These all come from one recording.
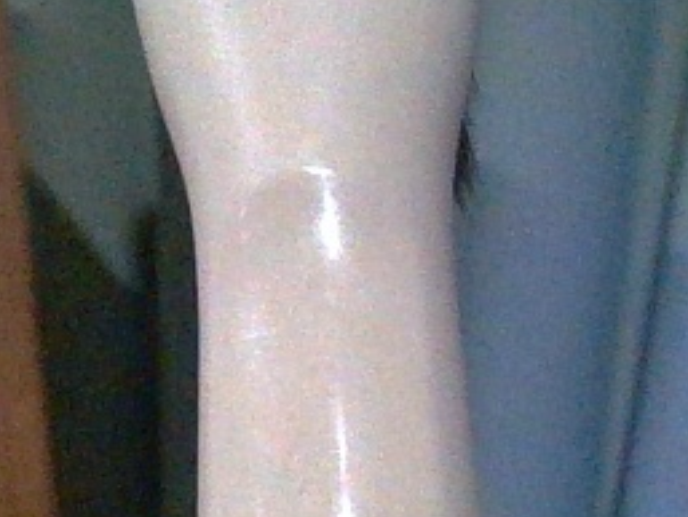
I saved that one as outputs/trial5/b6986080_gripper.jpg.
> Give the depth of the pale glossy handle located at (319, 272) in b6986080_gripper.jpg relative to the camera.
About 8.7 cm.
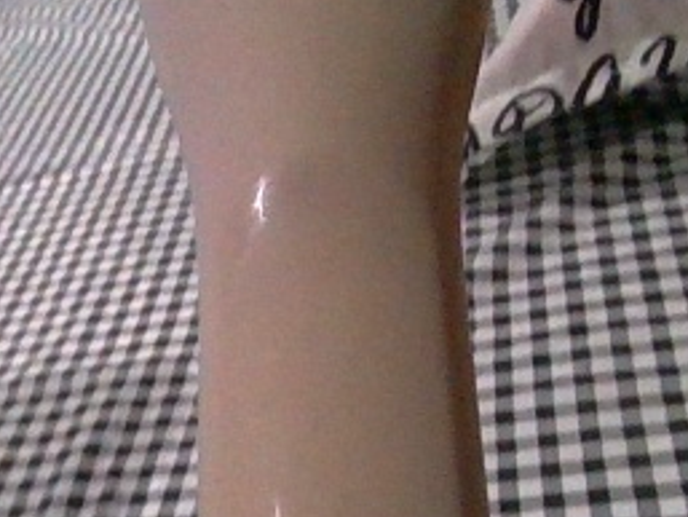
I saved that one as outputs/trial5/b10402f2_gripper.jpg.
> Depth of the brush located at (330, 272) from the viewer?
About 8.7 cm.
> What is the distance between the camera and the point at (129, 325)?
About 74.1 cm.
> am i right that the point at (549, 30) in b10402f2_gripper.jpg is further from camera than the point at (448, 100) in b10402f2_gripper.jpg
Yes.
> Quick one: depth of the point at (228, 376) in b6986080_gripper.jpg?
About 8.5 cm.
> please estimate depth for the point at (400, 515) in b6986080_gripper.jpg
About 7.7 cm.
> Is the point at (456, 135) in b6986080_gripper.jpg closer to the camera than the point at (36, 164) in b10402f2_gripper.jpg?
Yes.
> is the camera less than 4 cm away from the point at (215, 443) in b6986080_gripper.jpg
No.
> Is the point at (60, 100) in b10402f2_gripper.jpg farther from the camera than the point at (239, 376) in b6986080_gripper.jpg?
Yes.
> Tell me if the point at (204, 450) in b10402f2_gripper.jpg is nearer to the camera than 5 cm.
No.
